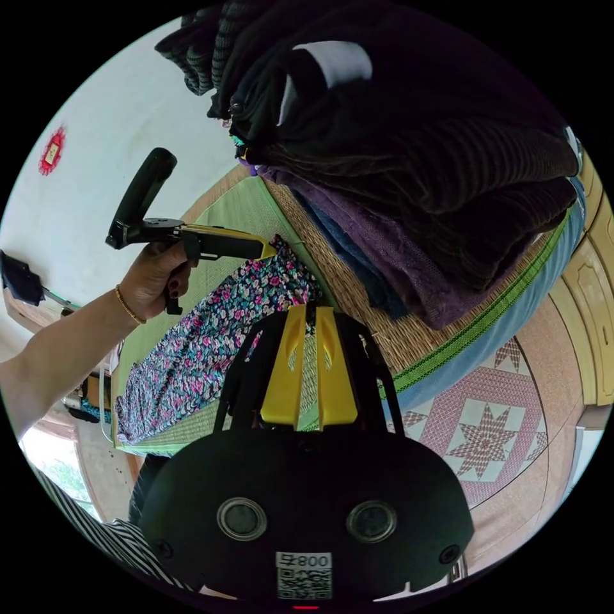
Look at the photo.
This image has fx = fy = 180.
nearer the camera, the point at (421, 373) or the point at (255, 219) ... point at (421, 373)
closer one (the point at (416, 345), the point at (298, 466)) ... point at (298, 466)
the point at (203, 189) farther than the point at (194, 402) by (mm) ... 560
